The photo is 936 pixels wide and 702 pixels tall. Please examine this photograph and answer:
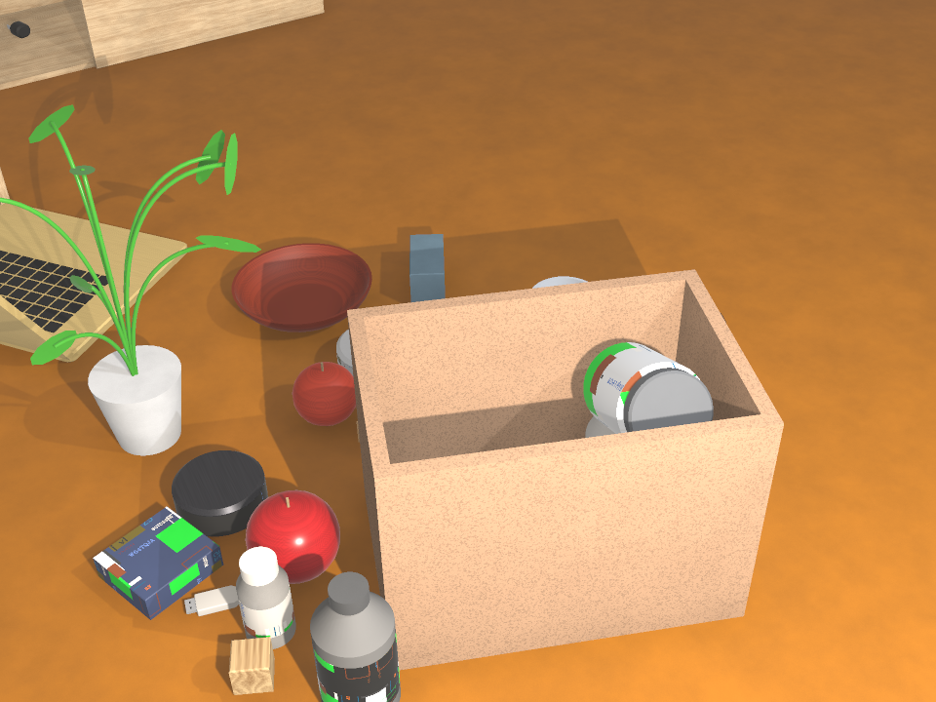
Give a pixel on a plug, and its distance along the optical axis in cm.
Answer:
(213, 601), 100.1 cm

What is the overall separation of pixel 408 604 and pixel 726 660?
0.27 metres

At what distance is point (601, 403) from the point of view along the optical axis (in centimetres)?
94.9

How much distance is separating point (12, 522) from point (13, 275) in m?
0.40

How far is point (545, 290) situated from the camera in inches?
38.85

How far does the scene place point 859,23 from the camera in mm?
1933

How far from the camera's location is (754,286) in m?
1.36

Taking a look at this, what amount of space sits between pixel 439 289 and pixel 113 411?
0.39m

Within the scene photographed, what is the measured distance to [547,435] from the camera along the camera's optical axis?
1081 mm

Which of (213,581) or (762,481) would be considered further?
(213,581)

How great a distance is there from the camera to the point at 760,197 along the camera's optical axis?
1514 mm

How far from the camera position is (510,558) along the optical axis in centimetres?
89.2

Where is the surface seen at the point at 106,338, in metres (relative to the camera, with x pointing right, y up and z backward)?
(-0.332, 0.011, -1.078)

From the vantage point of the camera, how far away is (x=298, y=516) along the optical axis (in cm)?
98.8

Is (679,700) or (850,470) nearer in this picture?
(679,700)

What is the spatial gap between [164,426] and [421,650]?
0.36m

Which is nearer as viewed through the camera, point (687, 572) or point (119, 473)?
point (687, 572)

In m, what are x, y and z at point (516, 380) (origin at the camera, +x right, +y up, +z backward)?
(0.043, -0.026, -1.033)

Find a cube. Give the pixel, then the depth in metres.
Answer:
(252, 666), 0.921 metres
